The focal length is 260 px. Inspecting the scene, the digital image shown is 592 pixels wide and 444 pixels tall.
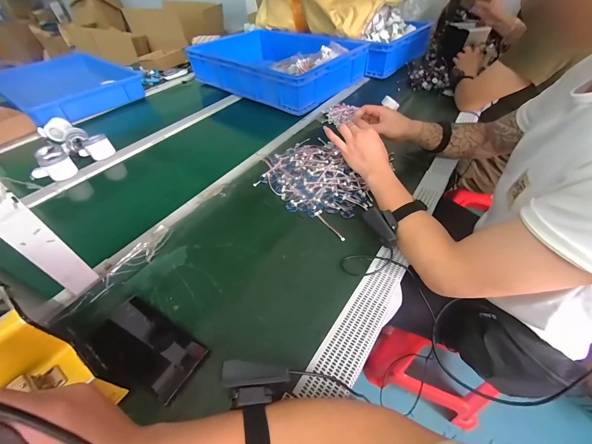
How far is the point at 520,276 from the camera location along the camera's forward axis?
31.2 cm

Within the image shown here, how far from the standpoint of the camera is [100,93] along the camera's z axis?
0.878 m

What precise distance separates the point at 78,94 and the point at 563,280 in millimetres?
1254

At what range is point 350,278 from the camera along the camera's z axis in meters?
0.426

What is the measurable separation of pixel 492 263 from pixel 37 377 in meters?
0.529

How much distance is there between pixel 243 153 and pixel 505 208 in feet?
3.185

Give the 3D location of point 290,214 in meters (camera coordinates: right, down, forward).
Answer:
(-0.012, -0.016, 0.540)

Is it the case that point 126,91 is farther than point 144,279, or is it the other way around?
point 126,91

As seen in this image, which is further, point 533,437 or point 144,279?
point 533,437

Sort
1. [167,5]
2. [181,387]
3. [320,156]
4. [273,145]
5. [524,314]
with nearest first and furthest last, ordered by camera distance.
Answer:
[181,387], [524,314], [320,156], [273,145], [167,5]

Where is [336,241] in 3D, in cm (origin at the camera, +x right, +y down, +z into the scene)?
(7.5, 3.7, 48.2)

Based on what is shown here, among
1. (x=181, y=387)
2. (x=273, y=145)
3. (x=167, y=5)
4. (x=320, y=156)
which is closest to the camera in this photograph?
(x=181, y=387)

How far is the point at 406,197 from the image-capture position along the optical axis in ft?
1.510

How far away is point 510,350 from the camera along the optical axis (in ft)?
1.448

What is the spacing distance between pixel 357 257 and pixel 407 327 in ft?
0.883

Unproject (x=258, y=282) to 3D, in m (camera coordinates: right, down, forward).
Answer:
(-0.062, 0.099, 0.425)

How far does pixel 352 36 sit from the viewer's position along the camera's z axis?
1.008 metres

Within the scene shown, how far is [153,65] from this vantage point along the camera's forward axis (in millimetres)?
1169

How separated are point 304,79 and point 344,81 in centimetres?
24.9

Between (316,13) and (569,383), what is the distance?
1.283m

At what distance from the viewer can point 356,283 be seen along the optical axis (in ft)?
1.374

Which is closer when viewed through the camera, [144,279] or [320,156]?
[144,279]

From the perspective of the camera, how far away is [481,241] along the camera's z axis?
346 millimetres
